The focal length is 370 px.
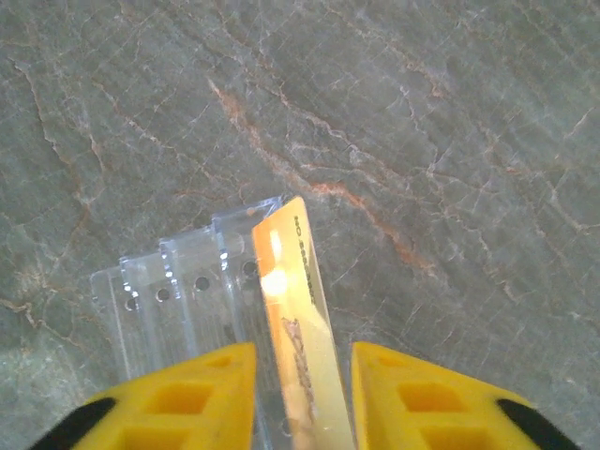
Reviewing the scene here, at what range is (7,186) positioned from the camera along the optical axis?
210mm

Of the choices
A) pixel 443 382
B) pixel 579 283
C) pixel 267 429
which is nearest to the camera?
pixel 443 382

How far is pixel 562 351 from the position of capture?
21.6cm

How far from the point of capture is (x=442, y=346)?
0.213 m

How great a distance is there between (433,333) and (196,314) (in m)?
0.136

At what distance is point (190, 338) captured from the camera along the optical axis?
0.661ft

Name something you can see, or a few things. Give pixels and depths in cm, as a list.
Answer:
- gold card [295,310]: 11.5 cm

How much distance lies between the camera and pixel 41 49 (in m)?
0.223

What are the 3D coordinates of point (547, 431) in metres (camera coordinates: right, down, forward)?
(0.037, 0.032, 0.055)

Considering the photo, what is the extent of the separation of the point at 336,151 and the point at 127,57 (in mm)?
141

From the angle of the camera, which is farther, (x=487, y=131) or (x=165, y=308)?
(x=487, y=131)

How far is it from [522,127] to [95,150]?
266 mm

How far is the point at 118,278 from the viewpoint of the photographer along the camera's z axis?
206 mm

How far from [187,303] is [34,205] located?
0.107 m

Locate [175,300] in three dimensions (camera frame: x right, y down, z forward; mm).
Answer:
(-71, 44, 204)

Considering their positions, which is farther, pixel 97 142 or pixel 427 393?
pixel 97 142

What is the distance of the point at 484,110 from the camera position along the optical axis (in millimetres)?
235

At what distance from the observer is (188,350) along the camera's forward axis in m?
0.201
